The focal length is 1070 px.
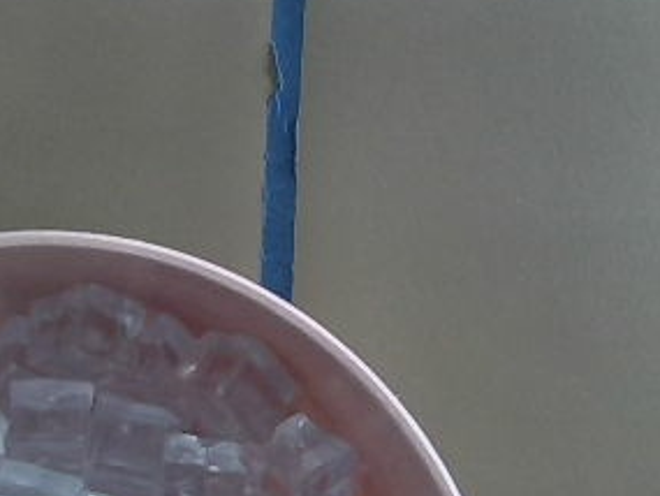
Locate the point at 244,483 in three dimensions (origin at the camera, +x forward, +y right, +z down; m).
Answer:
(0.283, -0.023, 0.062)

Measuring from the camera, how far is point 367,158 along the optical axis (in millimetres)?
340

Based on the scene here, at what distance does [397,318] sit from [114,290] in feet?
0.319

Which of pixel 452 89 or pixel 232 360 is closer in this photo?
pixel 232 360

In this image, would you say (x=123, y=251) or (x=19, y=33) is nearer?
(x=123, y=251)

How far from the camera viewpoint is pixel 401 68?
0.341 m

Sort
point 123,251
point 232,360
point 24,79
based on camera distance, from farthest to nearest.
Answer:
point 24,79, point 232,360, point 123,251

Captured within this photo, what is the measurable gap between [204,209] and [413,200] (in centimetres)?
6.5

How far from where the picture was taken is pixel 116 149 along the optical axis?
0.336 m

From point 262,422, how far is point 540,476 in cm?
9.9

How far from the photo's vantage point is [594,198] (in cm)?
34.3

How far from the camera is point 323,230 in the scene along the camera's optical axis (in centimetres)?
33.8

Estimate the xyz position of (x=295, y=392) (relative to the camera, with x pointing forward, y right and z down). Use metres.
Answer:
(0.287, -0.009, 0.038)

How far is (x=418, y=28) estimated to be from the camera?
34.2cm

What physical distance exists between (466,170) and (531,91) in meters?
0.032

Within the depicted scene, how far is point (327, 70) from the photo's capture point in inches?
13.39

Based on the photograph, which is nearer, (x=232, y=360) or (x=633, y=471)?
(x=232, y=360)

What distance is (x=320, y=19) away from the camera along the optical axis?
0.341 metres

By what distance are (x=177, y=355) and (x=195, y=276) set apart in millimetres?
55

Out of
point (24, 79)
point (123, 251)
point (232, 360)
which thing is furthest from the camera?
point (24, 79)

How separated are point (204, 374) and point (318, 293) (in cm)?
6.3

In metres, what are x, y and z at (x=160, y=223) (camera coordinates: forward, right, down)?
(0.335, -0.053, -0.008)

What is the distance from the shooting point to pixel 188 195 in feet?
1.102
